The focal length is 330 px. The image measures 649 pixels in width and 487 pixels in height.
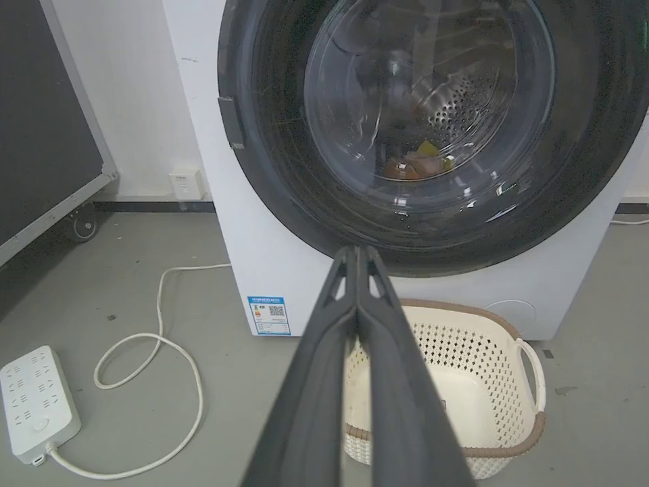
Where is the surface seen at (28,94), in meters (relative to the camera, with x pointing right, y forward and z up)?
(-0.734, 0.852, 0.370)

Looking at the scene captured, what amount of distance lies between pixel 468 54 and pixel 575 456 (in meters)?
0.62

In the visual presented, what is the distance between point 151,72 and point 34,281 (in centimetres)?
67.2

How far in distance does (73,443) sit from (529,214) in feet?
2.69

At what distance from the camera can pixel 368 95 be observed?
429 millimetres

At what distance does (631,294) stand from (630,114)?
2.069ft

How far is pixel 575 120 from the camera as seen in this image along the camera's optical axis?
34.9 centimetres

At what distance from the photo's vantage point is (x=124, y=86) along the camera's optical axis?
1.00 metres

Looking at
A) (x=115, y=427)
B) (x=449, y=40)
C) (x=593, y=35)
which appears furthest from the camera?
(x=115, y=427)

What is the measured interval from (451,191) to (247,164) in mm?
291

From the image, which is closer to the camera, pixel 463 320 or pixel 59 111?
pixel 463 320

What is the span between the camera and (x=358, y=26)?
377mm

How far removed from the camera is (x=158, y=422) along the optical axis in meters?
0.61

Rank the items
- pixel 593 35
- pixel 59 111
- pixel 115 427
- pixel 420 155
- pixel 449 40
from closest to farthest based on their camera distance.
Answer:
pixel 593 35 → pixel 449 40 → pixel 420 155 → pixel 115 427 → pixel 59 111

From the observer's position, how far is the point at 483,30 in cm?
35.7

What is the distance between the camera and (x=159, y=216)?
4.043ft

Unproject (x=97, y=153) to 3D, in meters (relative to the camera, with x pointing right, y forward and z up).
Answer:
(-0.713, 1.096, 0.285)

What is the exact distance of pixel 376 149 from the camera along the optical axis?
1.542 ft

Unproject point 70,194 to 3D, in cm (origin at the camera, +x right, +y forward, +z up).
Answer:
(-72.5, 100.4, 14.1)

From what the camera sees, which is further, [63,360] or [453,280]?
[63,360]

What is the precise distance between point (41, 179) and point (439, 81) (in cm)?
101.7

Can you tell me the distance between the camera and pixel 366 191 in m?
0.50

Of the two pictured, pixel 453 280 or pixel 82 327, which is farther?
pixel 82 327
